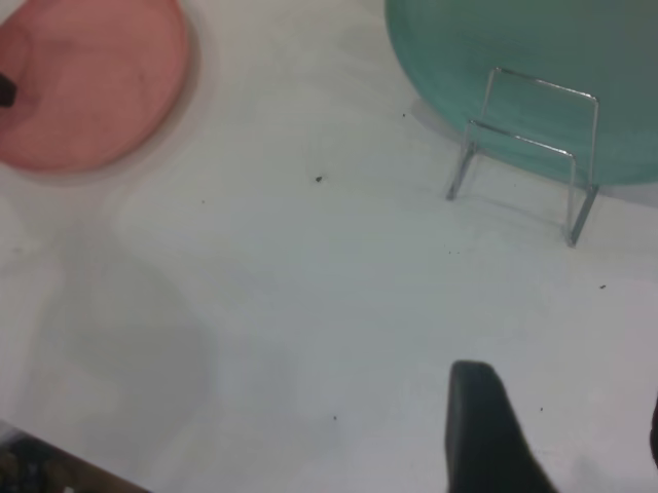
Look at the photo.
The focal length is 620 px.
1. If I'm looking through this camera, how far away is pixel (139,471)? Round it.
41cm
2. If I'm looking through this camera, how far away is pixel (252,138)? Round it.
49cm
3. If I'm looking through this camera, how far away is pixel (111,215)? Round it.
49cm
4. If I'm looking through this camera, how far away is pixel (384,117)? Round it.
47cm
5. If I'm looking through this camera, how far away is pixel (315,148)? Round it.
47cm
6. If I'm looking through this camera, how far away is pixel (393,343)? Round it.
40cm
